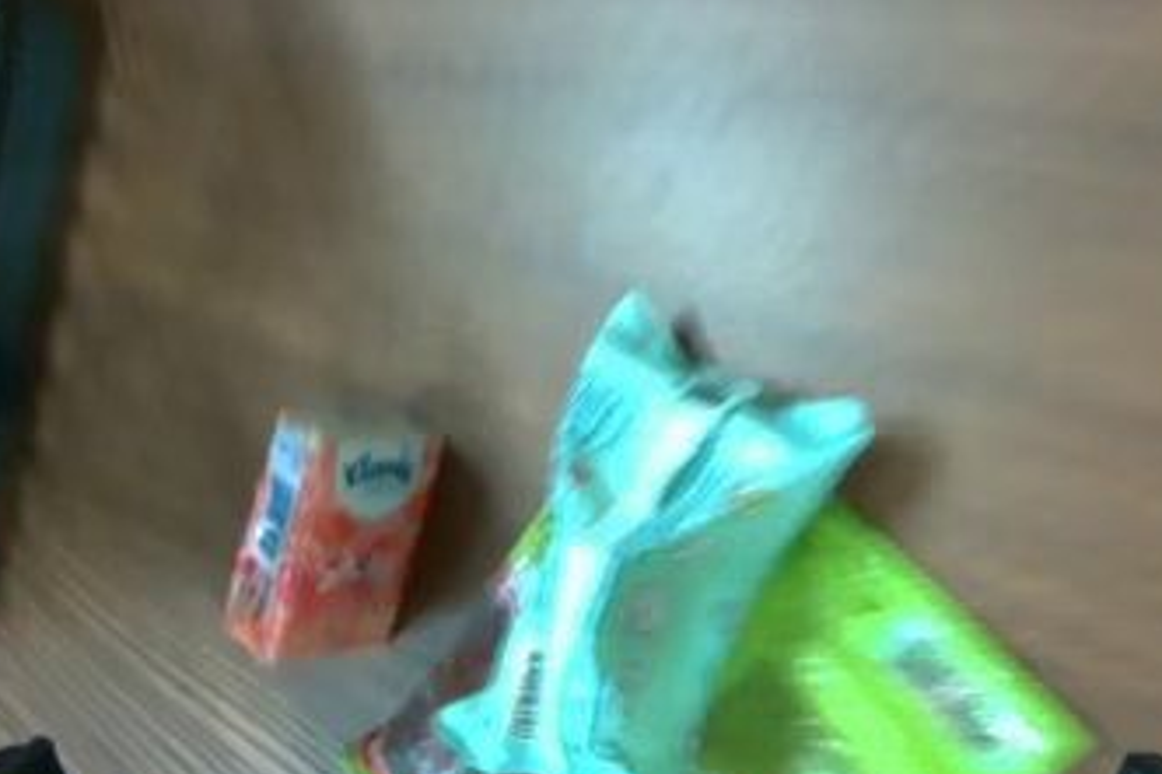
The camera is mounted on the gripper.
Give me the range from the camera to the small red packet @ 341,499. Give it in cm. Tell me briefly. Answer: 33.3 cm from the camera.
To pick up the small red packet @ 341,499, how wide is it across (cm)? Tell me briefly. Answer: Best guess: 5.1 cm.
Estimate the actual length of the small red packet @ 341,499. Give it in cm. Tell me briefly. Answer: Roughly 7.3 cm.
